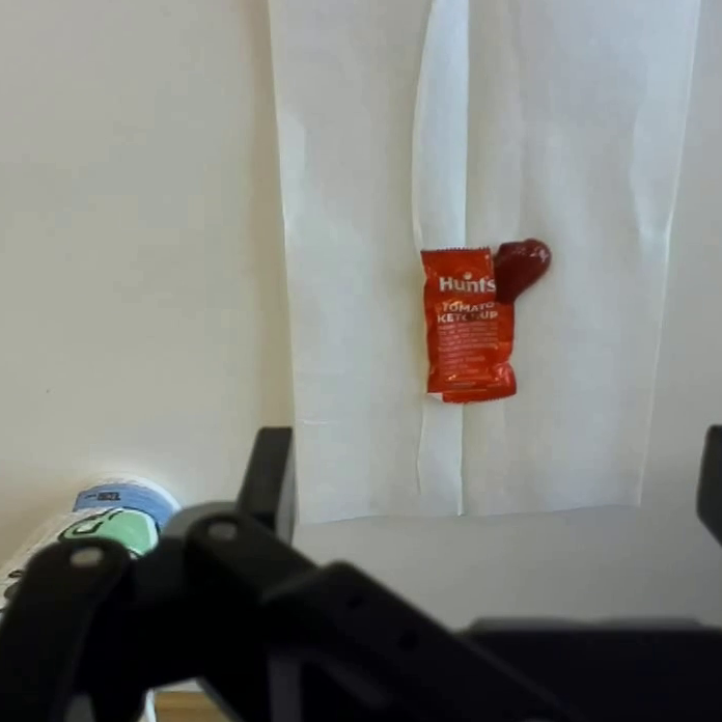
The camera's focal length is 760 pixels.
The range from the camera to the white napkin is 28.9 centimetres.
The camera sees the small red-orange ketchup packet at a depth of 31.8 centimetres.
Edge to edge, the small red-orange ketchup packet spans 3.6 centimetres.
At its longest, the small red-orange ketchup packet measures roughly 6.7 centimetres.
